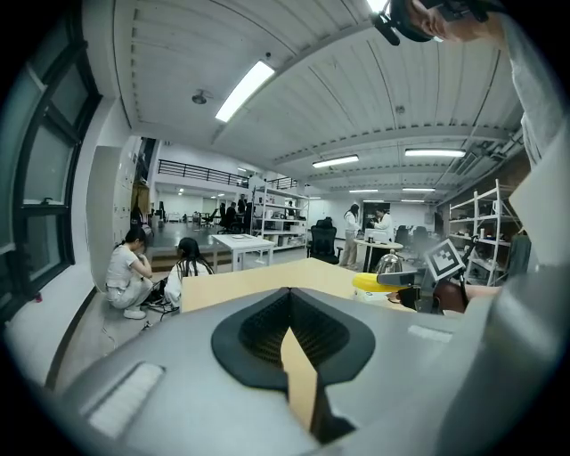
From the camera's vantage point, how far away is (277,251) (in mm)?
4179

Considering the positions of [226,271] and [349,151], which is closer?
[226,271]

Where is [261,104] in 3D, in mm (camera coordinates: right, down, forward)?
(-398, -1873, 1691)

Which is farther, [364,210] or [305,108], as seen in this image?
[364,210]

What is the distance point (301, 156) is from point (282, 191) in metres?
1.117

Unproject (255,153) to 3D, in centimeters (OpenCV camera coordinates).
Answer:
(-89.5, -198.1, 351.8)

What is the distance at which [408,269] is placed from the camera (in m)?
2.712

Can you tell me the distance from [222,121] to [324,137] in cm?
208.7

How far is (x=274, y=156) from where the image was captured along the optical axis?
365.4 centimetres

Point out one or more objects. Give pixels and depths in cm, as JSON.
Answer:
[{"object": "cob", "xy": [375, 285], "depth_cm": 27.8}]

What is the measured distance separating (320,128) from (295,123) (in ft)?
1.623

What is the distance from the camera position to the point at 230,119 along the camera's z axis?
6.134 feet

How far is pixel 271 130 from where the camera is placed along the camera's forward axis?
2.419 metres

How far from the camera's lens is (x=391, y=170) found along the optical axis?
128.00 inches

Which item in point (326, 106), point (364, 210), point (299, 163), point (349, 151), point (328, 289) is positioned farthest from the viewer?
point (364, 210)

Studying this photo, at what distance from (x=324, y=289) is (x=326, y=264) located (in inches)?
15.63

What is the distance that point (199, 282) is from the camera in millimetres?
562

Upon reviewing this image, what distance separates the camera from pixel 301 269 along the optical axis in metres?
0.894
